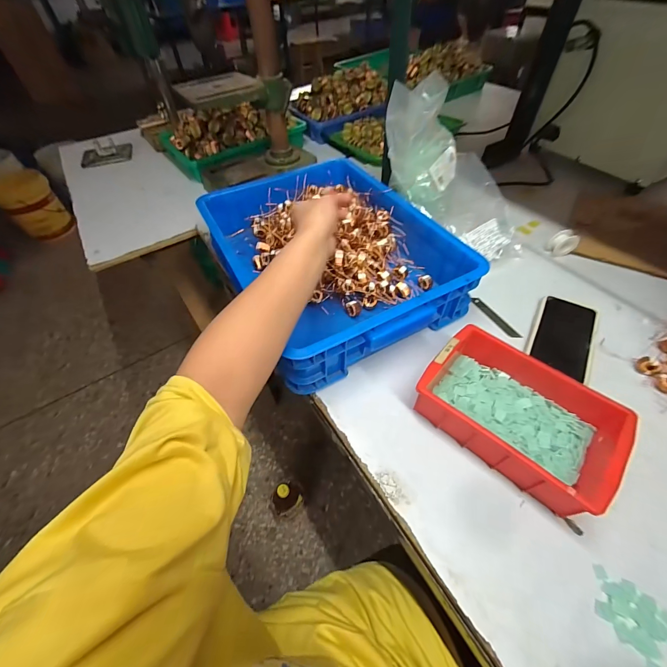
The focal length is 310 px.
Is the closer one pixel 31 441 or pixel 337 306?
pixel 337 306

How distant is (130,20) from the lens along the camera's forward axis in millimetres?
739

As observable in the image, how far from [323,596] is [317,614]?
49mm

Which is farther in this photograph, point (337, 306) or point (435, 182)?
point (435, 182)

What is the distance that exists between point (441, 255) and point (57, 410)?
4.854 feet

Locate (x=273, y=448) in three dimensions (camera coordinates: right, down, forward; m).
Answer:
(-0.212, 0.409, 1.101)

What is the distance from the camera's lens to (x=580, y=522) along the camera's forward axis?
0.329m

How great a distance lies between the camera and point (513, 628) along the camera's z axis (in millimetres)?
282

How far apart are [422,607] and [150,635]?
377 mm

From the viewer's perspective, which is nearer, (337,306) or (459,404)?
(459,404)

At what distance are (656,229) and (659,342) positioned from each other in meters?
0.298

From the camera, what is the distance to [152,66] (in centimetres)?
81.5

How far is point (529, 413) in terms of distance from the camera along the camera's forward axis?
39.4cm

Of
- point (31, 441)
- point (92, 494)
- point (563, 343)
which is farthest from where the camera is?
point (31, 441)

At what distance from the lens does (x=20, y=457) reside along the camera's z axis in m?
1.058

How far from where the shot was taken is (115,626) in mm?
133

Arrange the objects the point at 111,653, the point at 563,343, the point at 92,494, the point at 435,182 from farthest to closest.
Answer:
the point at 435,182 > the point at 563,343 > the point at 92,494 > the point at 111,653

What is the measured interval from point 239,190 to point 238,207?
0.032 meters

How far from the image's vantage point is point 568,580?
30.4cm

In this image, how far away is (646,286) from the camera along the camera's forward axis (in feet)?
1.766

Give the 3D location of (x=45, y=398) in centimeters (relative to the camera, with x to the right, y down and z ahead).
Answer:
(-119.9, 27.1, 127.3)

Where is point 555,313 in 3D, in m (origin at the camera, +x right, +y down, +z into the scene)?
(0.368, -0.033, 0.522)

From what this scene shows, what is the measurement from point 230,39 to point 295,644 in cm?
180.5
